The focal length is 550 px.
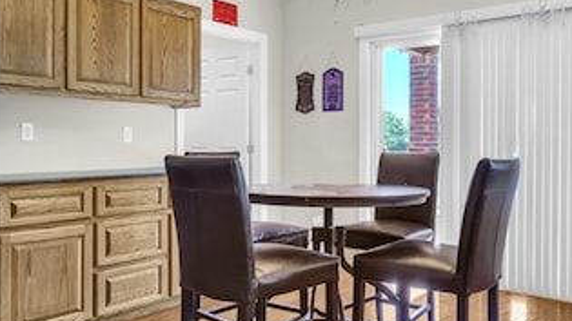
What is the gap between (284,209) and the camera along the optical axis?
535cm

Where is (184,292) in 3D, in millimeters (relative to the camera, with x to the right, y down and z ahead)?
(-379, 499, 2126)

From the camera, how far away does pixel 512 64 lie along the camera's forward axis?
397cm

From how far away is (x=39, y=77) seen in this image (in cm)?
319

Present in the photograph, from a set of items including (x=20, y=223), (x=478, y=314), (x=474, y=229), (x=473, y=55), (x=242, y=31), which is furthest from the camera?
(x=242, y=31)

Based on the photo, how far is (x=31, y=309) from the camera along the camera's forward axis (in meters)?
2.97

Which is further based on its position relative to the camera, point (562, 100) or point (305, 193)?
point (562, 100)

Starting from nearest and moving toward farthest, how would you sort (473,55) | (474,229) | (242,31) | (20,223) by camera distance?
1. (474,229)
2. (20,223)
3. (473,55)
4. (242,31)

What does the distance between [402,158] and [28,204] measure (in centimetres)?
209

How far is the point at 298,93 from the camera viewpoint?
5.26m

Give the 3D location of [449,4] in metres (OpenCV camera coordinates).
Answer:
(1.31, -1.25, 4.30)

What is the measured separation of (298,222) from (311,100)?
3.83ft

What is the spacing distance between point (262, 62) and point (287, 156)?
0.94 meters

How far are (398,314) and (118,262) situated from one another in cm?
172

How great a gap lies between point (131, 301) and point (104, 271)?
28 cm

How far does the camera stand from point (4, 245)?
283cm

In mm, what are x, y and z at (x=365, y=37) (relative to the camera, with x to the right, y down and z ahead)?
(706, -1081, 4763)

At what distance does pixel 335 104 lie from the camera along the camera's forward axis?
501cm

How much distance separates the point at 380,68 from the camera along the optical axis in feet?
15.9

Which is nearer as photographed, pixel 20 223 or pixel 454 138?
pixel 20 223

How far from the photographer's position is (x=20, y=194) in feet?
9.54

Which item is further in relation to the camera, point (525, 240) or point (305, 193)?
point (525, 240)

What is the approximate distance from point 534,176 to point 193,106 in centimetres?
256
